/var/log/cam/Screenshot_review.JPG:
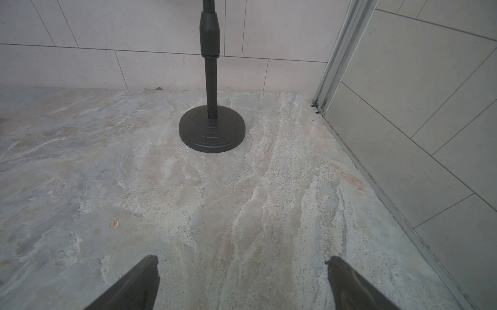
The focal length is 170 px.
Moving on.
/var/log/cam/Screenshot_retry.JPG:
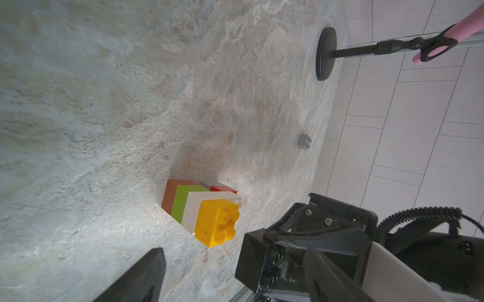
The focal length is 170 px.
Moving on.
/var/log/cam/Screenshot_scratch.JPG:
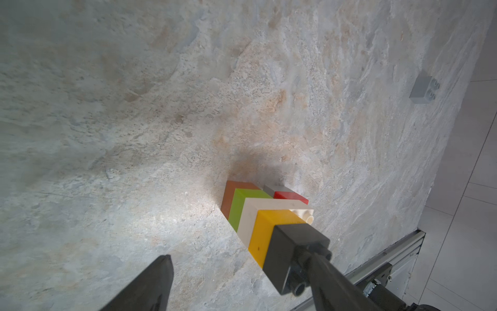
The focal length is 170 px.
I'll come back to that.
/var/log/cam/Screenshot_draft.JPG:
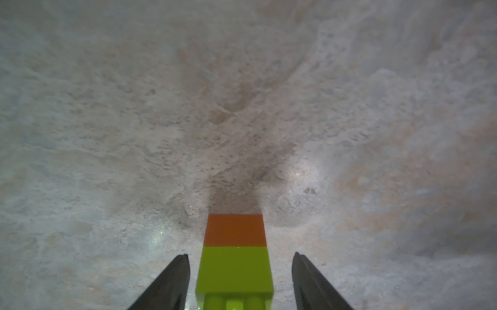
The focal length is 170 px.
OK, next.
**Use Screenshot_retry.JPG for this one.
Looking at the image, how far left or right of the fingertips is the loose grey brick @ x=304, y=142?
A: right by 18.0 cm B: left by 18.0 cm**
A: right by 18.0 cm

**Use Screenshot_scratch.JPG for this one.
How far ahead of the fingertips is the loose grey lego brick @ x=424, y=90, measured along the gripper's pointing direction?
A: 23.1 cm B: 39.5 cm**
A: 23.1 cm

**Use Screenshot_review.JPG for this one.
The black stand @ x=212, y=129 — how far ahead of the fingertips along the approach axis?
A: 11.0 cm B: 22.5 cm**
B: 22.5 cm

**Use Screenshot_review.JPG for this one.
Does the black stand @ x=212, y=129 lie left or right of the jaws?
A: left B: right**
A: left

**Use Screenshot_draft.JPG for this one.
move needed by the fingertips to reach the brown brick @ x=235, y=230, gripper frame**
Left by 0.3 cm / up by 1.9 cm / forward by 0.2 cm

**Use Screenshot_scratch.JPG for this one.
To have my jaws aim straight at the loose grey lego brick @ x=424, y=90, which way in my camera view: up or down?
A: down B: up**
B: up

